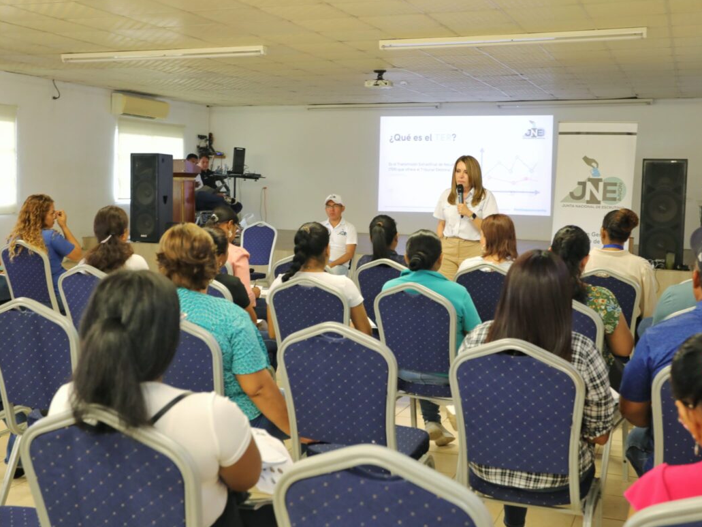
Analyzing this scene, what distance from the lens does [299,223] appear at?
14.8 meters

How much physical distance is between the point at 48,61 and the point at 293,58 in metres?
3.03

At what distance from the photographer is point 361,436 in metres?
2.63

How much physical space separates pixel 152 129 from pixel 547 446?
39.7 feet

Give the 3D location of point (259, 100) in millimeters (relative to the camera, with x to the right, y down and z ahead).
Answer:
(-1605, -2844, 13526)

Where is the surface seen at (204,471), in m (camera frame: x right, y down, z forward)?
(-0.30, 0.42, 1.58)

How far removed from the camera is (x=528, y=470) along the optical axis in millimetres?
2349

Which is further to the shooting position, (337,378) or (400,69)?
(400,69)

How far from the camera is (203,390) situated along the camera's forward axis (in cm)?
266

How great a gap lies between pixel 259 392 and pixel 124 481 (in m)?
1.00

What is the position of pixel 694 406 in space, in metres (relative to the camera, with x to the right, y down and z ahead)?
(0.65, 0.27, 1.45)

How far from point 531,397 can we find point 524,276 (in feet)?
1.17

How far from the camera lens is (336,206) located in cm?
768

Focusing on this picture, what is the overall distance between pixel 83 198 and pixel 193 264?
9929 mm

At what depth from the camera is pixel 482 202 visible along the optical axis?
6027 millimetres

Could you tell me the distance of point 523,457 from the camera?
2341 millimetres

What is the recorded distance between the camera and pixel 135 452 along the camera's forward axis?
151 centimetres

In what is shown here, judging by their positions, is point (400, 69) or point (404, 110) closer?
point (400, 69)

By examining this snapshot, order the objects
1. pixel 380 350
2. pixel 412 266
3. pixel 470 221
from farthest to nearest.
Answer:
pixel 470 221
pixel 412 266
pixel 380 350

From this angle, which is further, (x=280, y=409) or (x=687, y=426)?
(x=280, y=409)

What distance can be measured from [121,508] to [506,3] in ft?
17.0

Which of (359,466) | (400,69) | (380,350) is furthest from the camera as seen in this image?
(400,69)

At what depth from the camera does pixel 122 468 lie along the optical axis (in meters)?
1.53
